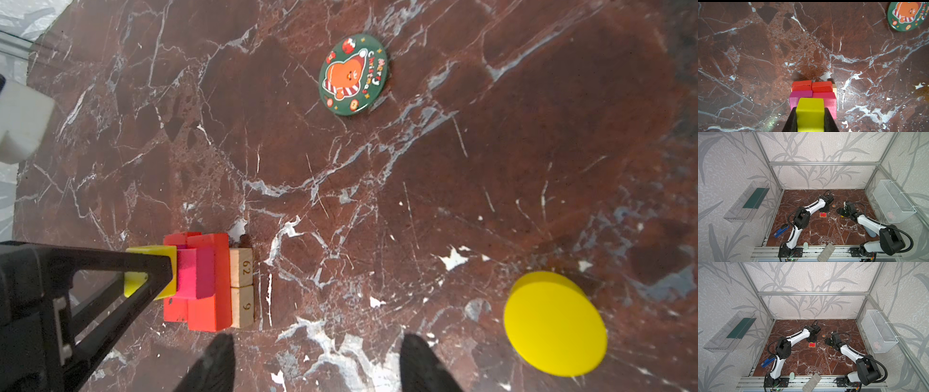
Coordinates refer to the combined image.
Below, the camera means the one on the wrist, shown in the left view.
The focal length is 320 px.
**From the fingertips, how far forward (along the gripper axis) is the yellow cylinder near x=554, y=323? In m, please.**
0.017 m.

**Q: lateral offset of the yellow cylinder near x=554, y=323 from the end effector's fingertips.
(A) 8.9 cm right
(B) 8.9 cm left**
(A) 8.9 cm right

